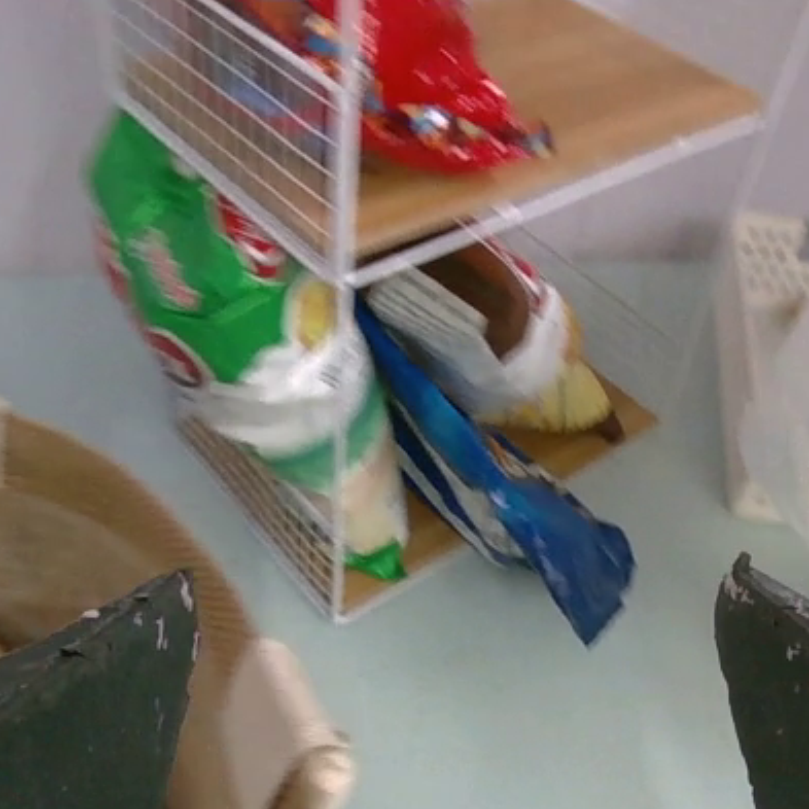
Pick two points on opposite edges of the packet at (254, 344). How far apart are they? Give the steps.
Real size: about 22.0 cm
Opposite edges: (91, 187), (401, 485)
Size in pixels = sqrt((401 - 91)^2 + (485 - 187)^2) = 430 px
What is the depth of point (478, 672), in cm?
51.1
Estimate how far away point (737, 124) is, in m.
0.491
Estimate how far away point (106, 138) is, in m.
0.428
